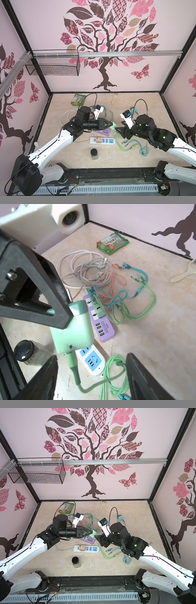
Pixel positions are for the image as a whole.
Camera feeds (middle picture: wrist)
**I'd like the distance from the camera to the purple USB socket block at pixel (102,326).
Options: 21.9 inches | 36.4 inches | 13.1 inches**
13.1 inches

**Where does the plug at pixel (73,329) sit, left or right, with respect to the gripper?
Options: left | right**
left

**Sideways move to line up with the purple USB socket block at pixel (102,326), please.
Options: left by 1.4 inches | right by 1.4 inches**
right by 1.4 inches

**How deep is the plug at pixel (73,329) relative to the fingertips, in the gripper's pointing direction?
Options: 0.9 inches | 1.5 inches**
0.9 inches

